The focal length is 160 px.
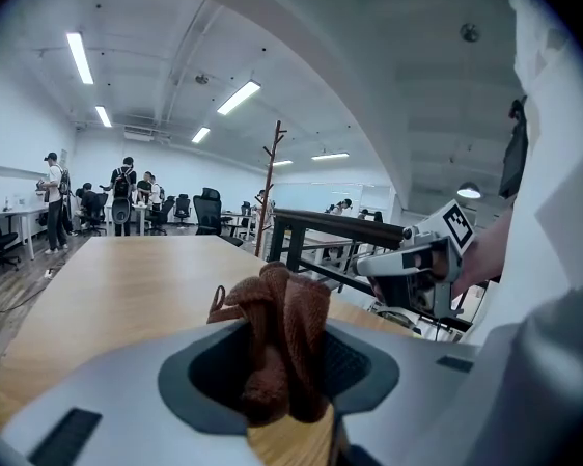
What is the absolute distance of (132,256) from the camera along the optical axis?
46.2cm

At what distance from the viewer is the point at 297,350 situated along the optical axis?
8.3 cm

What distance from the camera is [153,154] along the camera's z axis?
3.439 meters

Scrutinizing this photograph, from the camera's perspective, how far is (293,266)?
764 mm

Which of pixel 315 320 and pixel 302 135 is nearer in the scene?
pixel 315 320

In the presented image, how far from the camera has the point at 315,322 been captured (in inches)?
3.29

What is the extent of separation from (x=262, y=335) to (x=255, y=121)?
4753mm

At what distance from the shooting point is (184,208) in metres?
4.171

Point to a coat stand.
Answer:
(269, 172)

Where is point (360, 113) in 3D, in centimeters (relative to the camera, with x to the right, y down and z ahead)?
(66.3, -111.8, 122.8)

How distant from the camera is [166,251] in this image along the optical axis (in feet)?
2.039

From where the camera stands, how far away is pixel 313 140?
4.340m

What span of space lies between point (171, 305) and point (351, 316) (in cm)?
48.3

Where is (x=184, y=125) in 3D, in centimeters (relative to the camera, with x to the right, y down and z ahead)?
(-313.9, -330.7, 356.0)

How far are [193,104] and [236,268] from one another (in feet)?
14.638

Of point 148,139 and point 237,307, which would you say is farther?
point 148,139

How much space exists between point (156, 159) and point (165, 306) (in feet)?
18.189

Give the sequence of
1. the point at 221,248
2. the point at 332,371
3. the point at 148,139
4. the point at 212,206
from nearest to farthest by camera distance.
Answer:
the point at 332,371
the point at 221,248
the point at 212,206
the point at 148,139
